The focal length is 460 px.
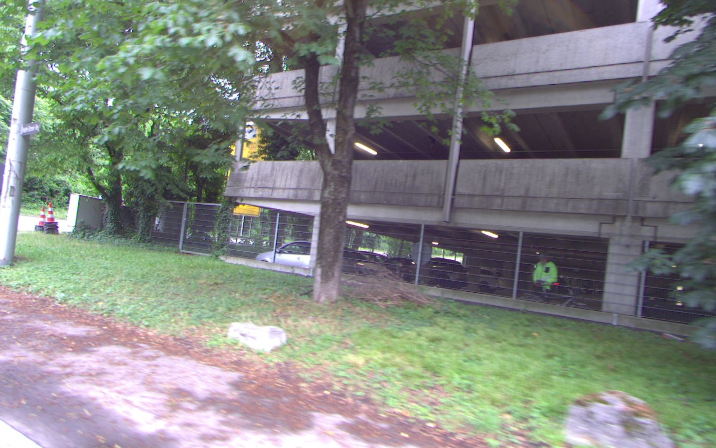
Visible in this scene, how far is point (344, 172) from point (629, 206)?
6160 mm

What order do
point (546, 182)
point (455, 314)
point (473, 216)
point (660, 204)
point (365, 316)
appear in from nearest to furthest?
1. point (365, 316)
2. point (455, 314)
3. point (660, 204)
4. point (546, 182)
5. point (473, 216)

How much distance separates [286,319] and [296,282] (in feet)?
15.8

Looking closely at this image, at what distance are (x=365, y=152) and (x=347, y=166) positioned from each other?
11.5m

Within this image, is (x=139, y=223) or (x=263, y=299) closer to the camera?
(x=263, y=299)

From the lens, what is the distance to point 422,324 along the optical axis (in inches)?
280

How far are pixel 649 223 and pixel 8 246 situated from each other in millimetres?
12971

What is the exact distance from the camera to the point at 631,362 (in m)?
5.85

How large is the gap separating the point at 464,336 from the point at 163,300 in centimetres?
496

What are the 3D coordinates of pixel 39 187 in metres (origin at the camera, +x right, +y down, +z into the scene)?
(-25.30, -2.78, 37.17)

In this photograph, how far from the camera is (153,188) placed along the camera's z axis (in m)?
18.4

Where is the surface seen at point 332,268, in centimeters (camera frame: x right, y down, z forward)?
(-43, 74, 797)

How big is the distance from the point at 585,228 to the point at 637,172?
4.83 ft

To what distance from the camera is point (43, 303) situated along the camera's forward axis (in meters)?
6.97

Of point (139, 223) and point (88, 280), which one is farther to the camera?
point (139, 223)

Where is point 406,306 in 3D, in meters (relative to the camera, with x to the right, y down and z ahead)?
(0.86, 1.42, 8.23)

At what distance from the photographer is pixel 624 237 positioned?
981 cm

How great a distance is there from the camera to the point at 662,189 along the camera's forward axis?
9.43 m

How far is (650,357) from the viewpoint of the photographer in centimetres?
619

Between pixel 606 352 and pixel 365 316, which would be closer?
pixel 606 352

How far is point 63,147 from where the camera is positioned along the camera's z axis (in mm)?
14361

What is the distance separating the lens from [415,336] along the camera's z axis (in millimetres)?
6162

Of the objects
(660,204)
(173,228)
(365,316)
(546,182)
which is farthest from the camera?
(173,228)
